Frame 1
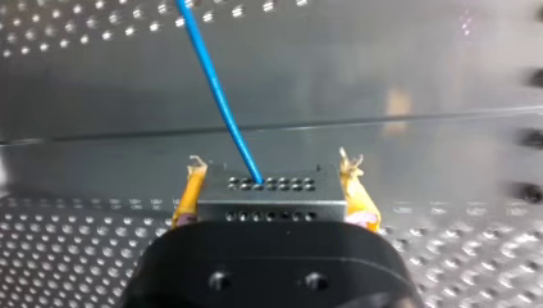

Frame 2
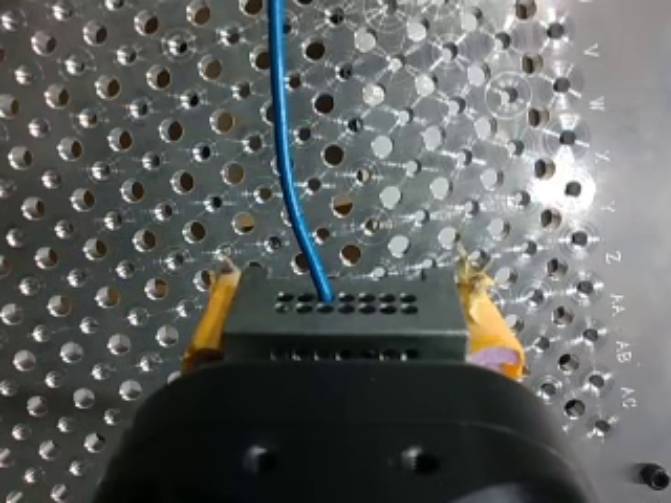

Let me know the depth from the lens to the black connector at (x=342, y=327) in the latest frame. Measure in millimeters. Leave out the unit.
104

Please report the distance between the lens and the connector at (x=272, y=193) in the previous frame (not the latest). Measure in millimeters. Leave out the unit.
108

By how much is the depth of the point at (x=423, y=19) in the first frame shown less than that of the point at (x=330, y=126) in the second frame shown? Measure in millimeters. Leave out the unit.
46

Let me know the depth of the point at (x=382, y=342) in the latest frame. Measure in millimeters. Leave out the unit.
103

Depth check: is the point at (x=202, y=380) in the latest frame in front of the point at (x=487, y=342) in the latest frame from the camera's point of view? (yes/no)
yes

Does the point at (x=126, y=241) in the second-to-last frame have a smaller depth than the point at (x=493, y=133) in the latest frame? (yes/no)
no

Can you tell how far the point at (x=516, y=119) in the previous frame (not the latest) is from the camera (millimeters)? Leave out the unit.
197

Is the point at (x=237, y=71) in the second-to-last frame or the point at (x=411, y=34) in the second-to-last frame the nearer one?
point at (x=411, y=34) in the second-to-last frame

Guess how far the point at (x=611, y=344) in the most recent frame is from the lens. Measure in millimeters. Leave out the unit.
256

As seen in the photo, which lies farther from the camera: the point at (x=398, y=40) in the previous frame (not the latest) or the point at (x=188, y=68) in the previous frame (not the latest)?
point at (x=188, y=68) in the previous frame (not the latest)

